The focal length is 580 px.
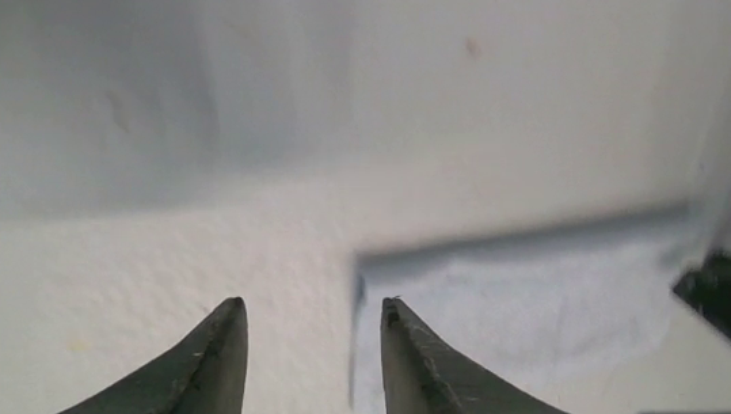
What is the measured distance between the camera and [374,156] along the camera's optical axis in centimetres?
18.5

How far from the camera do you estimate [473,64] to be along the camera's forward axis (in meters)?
0.19

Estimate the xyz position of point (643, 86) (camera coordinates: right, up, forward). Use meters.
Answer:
(0.095, 0.041, 0.210)

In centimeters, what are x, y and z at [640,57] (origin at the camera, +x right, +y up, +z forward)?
(9.2, 5.0, 20.6)

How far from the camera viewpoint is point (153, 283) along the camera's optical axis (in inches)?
6.85

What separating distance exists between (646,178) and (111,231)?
0.19 meters

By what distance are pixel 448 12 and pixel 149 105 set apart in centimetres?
9.0

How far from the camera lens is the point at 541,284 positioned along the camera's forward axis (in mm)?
227

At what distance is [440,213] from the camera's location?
20.1 centimetres

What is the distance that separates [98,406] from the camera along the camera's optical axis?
0.254 ft

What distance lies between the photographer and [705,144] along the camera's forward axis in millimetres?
229

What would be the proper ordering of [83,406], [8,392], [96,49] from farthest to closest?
[8,392]
[96,49]
[83,406]

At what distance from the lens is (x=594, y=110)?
20.7 centimetres

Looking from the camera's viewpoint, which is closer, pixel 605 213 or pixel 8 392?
pixel 8 392

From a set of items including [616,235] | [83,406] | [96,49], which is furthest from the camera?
[616,235]

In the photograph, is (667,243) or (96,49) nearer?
(96,49)

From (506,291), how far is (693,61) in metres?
0.10

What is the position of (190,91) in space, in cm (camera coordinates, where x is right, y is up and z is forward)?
(-4.8, 3.2, 15.9)

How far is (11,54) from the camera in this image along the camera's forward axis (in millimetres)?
141

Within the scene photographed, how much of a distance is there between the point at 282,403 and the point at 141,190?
0.09 metres

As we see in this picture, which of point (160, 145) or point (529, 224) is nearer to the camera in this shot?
point (160, 145)

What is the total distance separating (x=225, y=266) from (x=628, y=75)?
0.489ft
